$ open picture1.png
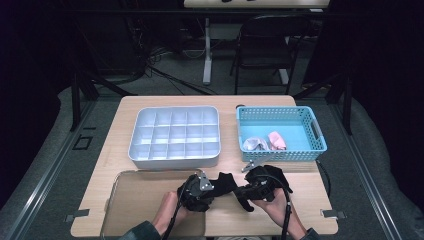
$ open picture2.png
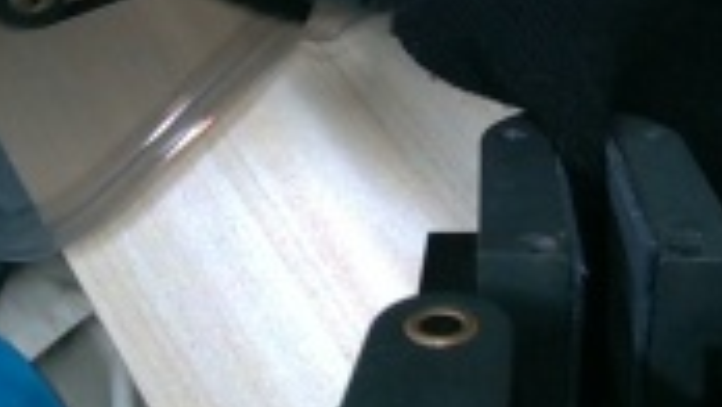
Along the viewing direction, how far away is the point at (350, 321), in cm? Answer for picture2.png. The camera is 19.2 centimeters from the point at (350, 321).
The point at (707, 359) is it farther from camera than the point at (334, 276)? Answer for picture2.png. No
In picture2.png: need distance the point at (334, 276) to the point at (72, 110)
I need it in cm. approx 8.4 centimeters
